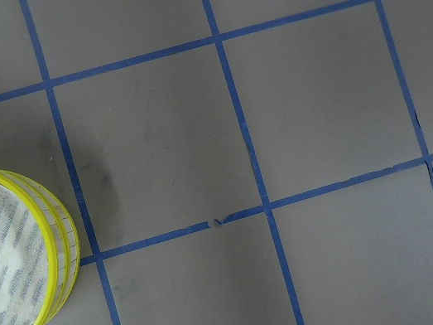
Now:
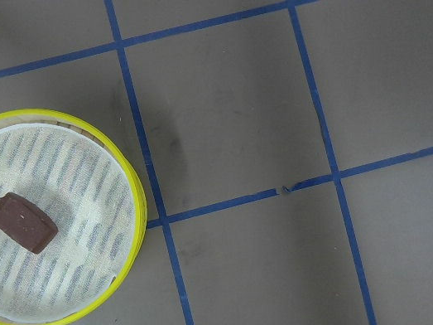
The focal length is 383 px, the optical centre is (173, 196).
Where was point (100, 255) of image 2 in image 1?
[21, 301]
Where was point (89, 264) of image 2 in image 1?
[11, 310]
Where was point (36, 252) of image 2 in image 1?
out of view
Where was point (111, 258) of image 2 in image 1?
[32, 303]
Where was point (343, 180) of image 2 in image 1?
[274, 211]
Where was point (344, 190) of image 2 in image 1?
[275, 220]
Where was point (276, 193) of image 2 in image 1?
[209, 226]
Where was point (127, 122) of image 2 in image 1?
[57, 161]
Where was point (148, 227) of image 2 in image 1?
[82, 264]
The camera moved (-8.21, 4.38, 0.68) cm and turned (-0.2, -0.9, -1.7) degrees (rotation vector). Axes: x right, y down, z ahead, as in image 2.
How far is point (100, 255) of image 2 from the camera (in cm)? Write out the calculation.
Match in image 1: (21, 301)
Lens distortion: small
Without the rotation = (21, 301) rotated by (0.2, 0.9, 1.7) degrees = (25, 294)
Disparity in x = 25 − 100 = -75 px
Pixels from centre = 25 − 173 = -148 px
Depth = (focal length × move right − pixels from centre × move ahead) ÷ disparity = (383 × (-8.21) − (-148) × 0.68) ÷ (-75) = (-3144.43 − (-100.64)) ÷ (-75) = -3043.79 ÷ (-75) = 40.6 cm
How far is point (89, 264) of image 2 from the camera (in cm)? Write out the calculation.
Match in image 1: (11, 310)
Lens distortion: small
Without the rotation = (11, 310) rotated by (0.2, 0.9, 1.7) degrees = (15, 303)
Disparity in x = 15 − 89 = -74 px
Pixels from centre = 15 − 173 = -158 px
Depth = (focal length × move right − pixels from centre × move ahead) ÷ disparity = (383 × (-8.21) − (-158) × 0.68) ÷ (-74) = (-3144.43 − (-107.44)) ÷ (-74) = -3036.99 ÷ (-74) = 41.0 cm
